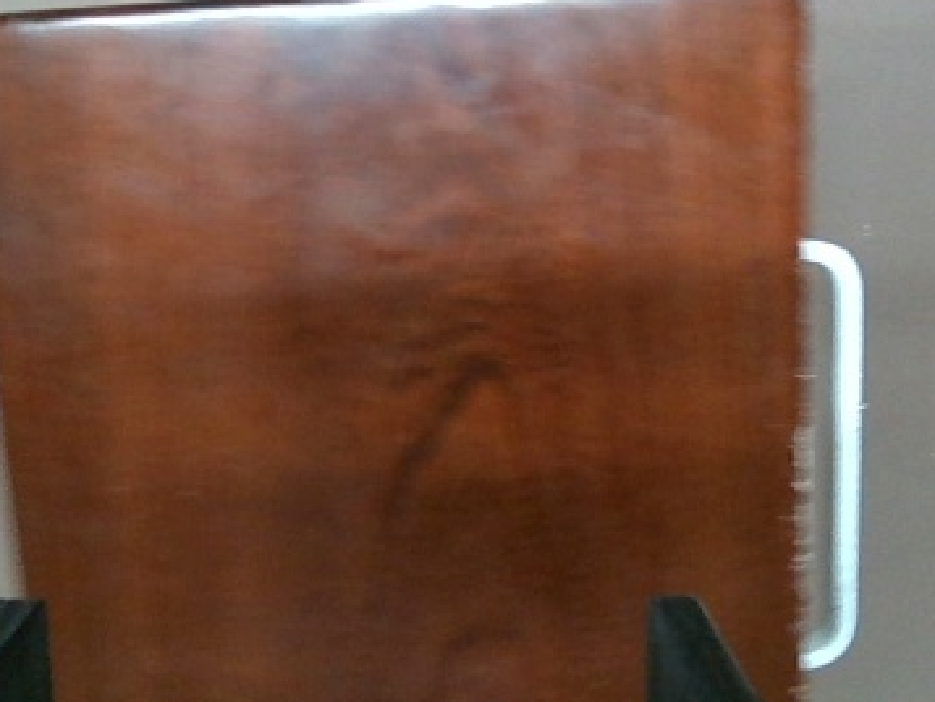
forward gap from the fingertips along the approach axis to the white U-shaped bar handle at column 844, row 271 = 13.8 inches
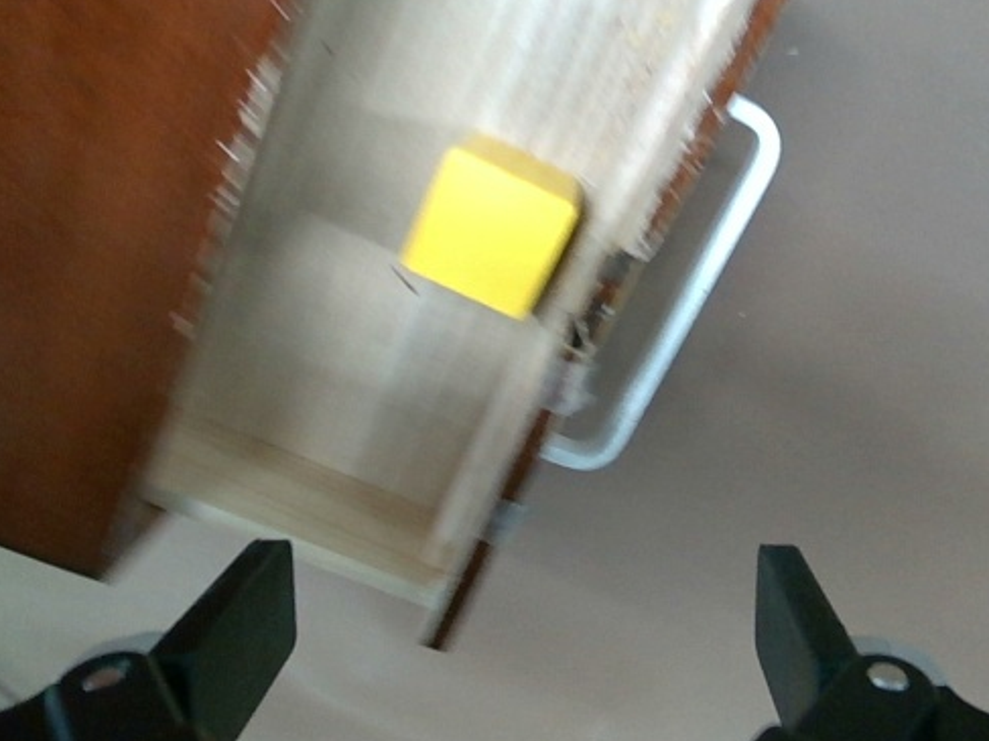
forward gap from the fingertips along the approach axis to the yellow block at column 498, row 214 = 4.8 inches
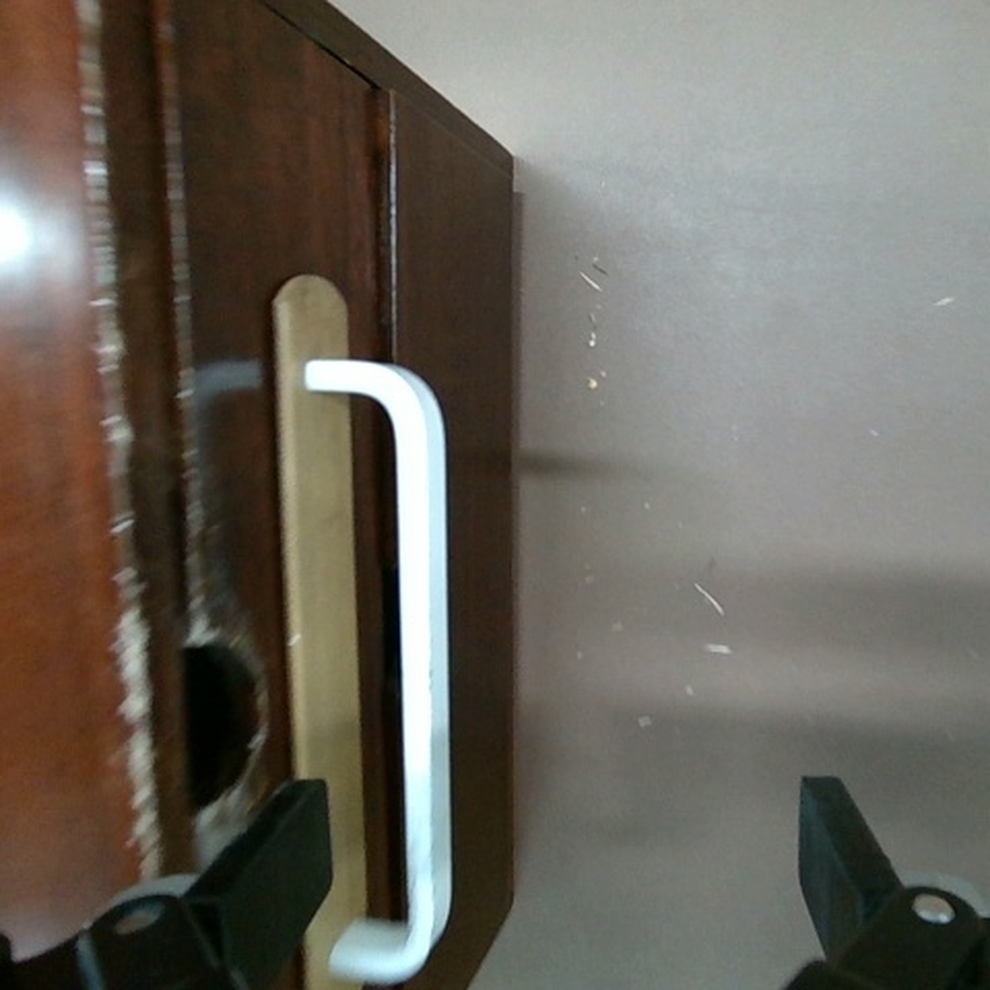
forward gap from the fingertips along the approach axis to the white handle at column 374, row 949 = 1.8 inches
